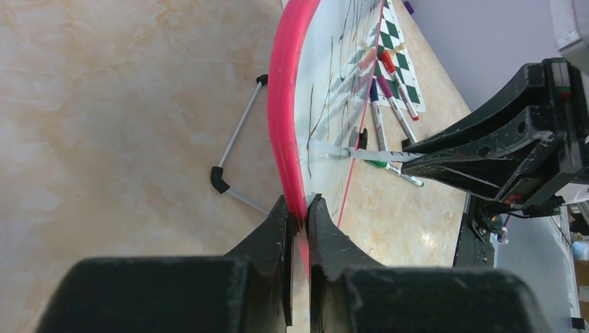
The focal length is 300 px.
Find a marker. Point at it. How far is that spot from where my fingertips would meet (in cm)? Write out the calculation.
Where the fingertips would meet: pixel (299, 205), depth ≈ 14.9 cm
Marker: pixel (385, 57), depth ≈ 54.5 cm
Forward = object depth - fingertip depth = 54.5 - 14.9 = 39.6 cm
Right of the fingertips ≈ 15.7 cm
Down from the fingertips ≈ -21.9 cm
Total distance = √(forward² + right² + down²) = √(39.6² + 15.7² + (-21.9)²) = 47.9 cm
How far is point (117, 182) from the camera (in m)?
0.230
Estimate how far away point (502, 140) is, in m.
0.195
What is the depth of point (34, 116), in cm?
21.0
